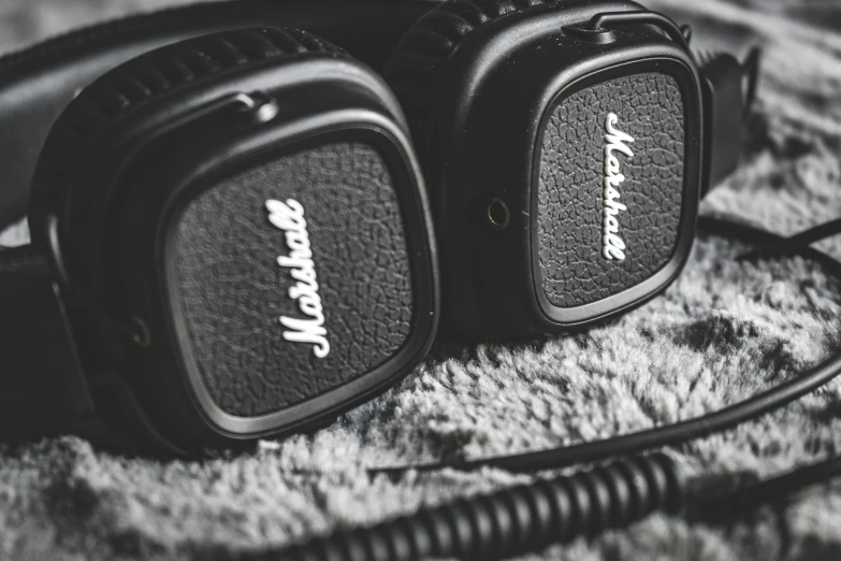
Input: Checking: how far is the ear cushion located at (x=158, y=84) from my camera right now?
Output: 229 mm
Input: How distant is the black plastic housing located at (x=155, y=204) from the marshall script logo located at (x=301, y=274)?
Output: 30 mm
Input: Work out how far the marshall script logo located at (x=301, y=274) is from the camera's viewpoint.
Output: 236 mm
Input: The ear cushion located at (x=158, y=84) is how far from the surface at (x=622, y=37)?
Output: 89 mm
